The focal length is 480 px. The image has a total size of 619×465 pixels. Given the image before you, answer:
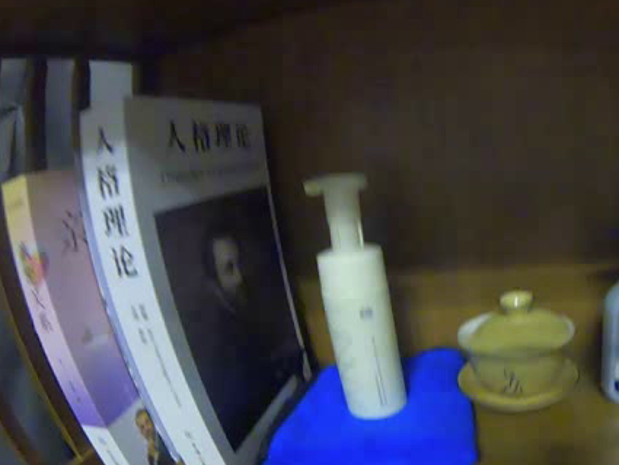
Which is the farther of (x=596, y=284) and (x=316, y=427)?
(x=596, y=284)

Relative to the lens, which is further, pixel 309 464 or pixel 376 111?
pixel 376 111

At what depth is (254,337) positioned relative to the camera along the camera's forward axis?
0.314 meters

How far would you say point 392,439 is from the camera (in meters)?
0.242

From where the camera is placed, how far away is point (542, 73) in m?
0.300

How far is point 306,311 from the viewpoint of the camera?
39.6 centimetres

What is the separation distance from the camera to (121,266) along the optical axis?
0.236 m

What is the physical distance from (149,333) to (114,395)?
0.069 m

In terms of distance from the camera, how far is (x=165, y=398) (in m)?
0.247

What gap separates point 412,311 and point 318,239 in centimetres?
10.0

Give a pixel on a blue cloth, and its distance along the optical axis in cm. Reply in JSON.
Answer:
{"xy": [364, 448], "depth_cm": 24.2}

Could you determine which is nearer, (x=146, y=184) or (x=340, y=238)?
(x=146, y=184)

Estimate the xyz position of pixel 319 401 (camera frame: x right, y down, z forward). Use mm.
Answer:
(2, 128, 306)

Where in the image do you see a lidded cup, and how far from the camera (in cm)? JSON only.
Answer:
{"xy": [517, 349], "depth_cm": 25.3}

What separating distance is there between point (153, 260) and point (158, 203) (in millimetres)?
33

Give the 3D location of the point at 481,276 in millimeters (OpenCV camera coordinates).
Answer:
(128, 37, 340)

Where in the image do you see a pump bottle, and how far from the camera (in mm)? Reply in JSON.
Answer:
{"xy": [359, 306], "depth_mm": 277}

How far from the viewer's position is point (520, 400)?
257 millimetres

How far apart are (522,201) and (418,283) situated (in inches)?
4.20

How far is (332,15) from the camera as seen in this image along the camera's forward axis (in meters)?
0.351
